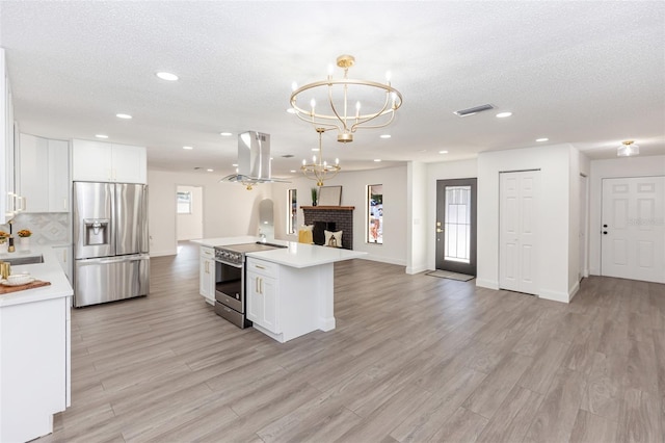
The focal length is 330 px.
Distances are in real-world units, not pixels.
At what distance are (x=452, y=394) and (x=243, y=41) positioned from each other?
9.52 feet

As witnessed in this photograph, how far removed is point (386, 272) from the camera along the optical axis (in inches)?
281

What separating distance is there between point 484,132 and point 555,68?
1994 mm

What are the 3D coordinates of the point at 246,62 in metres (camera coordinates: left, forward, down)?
(0.58, 2.22, -1.08)

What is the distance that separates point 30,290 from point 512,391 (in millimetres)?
3577

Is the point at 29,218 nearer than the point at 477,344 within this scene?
No

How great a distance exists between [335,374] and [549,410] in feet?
5.33

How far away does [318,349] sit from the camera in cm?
335

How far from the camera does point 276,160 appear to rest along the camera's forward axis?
7020mm

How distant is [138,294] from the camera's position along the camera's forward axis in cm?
514

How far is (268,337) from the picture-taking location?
3.64 meters

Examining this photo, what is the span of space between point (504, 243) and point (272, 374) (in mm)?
4569

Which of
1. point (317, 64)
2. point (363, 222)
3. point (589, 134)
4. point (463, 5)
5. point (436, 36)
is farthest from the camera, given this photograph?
point (363, 222)

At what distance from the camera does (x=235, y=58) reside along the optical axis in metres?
2.15

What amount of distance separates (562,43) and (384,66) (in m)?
1.04

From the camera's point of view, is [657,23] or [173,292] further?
[173,292]

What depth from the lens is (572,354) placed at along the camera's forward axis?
326cm

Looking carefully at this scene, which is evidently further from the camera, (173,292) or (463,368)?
(173,292)

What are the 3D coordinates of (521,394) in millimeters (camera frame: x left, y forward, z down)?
(-1485, 2572, 1362)

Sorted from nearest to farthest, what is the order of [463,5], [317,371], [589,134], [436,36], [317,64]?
[463,5] < [436,36] < [317,64] < [317,371] < [589,134]

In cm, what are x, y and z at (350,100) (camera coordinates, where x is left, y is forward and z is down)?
(-16, 295, -109)

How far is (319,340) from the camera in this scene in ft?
11.8

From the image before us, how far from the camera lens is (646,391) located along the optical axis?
2605 millimetres
